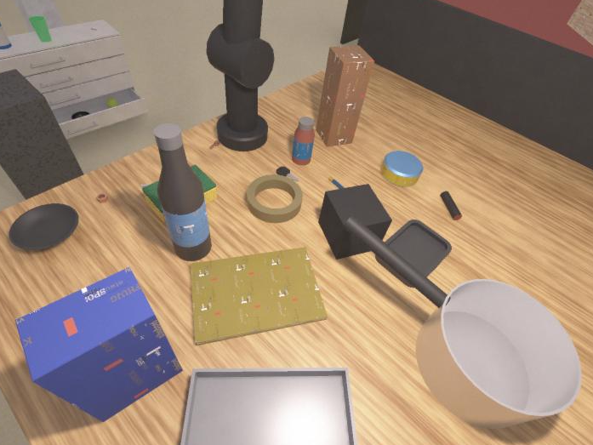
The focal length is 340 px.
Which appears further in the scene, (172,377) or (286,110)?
(286,110)

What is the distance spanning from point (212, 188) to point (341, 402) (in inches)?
16.00

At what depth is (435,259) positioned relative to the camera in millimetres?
604

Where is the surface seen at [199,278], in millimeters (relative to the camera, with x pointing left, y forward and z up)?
(149, 528, -86)

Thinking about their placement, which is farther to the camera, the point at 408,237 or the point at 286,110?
the point at 286,110

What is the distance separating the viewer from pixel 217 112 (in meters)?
2.337

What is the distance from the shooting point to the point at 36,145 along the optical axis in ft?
4.526

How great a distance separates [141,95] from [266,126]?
79.47 inches

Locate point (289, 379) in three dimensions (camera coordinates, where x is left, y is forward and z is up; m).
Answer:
(0.009, 0.453, -0.209)

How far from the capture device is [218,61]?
0.626 m

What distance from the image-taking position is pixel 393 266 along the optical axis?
0.468 metres

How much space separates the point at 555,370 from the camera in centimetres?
43.9

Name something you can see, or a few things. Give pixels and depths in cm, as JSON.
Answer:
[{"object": "battery", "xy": [451, 205], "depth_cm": 67.9}, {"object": "bottle", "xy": [303, 141], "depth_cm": 68.9}, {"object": "tray", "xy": [418, 248], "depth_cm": 61.7}]

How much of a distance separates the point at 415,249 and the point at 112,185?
575mm

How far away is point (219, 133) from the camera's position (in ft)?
2.411

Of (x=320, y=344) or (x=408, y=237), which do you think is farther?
(x=408, y=237)

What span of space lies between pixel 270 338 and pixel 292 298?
0.067 m

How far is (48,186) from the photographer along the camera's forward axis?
1.517 metres
